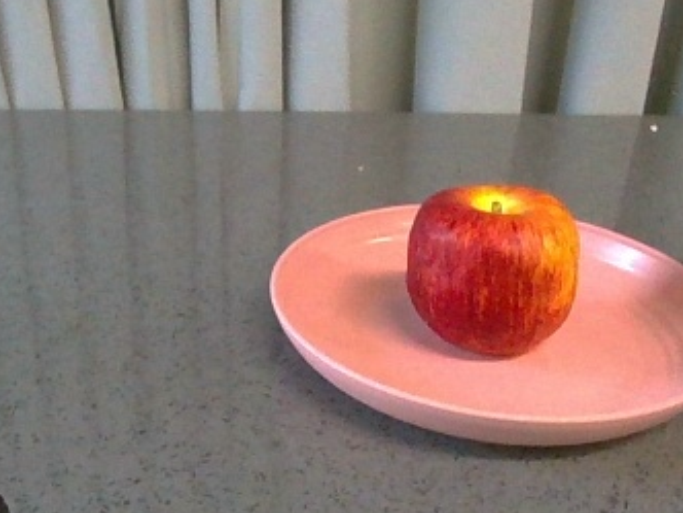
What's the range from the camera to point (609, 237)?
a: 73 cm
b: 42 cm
b: 42 cm
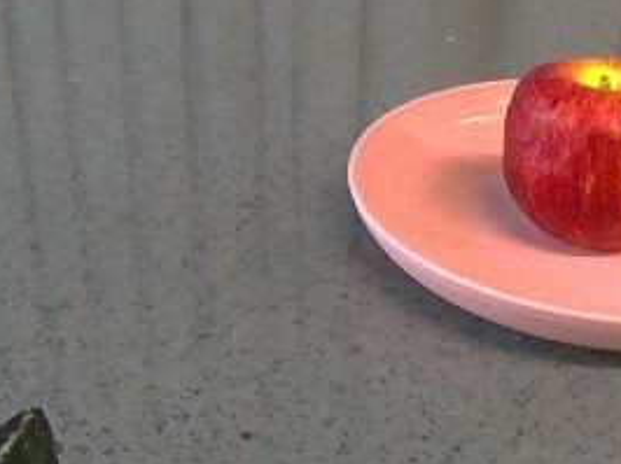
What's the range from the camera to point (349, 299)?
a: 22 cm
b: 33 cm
b: 33 cm
